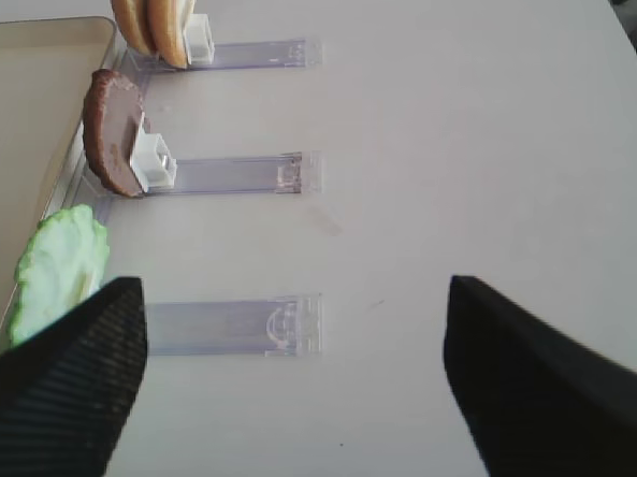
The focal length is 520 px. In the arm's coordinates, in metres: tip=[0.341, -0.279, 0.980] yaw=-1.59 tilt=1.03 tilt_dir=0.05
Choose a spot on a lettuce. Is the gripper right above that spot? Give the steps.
Lettuce: at (58, 268)
Going straight down, the gripper lands at: (329, 466)
Gap right in the image ≈ -0.131 m
Gap up in the image ≈ 0.081 m
Image right, in the arm's axes = (cos(yaw), sin(yaw)) = (cos(-1.59), sin(-1.59)) = (-0.019, -1.000)
Image up, in the arm's axes = (-sin(yaw), cos(yaw)) = (1.000, -0.019)
Move = gap right × image right + gap up × image up = -0.131 × (-0.019, -1.000) + 0.081 × (1.000, -0.019) = (0.083, 0.129) m
Goal = tip + move = (0.341, -0.279) + (0.083, 0.129) = (0.424, -0.150) m
Distance to move = √(0.083² + 0.129²) = 0.153 m
Lined up (within 0.02 m)? 0.153 ≥ 0.02, so no
